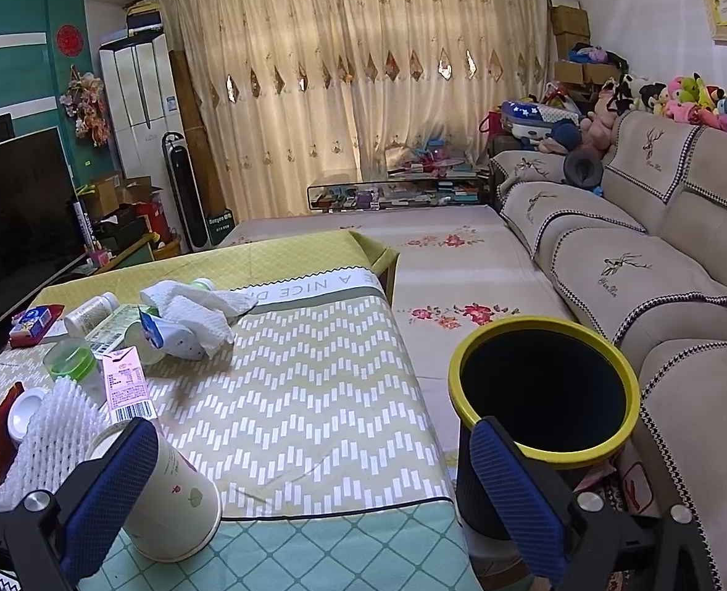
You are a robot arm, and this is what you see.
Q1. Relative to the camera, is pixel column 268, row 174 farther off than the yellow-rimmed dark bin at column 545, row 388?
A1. yep

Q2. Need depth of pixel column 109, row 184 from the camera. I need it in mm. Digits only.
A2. 1908

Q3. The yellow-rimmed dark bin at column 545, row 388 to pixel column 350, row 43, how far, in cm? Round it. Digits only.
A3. 283

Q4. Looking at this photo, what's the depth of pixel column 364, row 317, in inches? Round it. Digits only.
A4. 17

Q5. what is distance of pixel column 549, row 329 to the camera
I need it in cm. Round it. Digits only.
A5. 47

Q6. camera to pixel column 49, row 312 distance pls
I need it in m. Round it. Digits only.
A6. 0.49

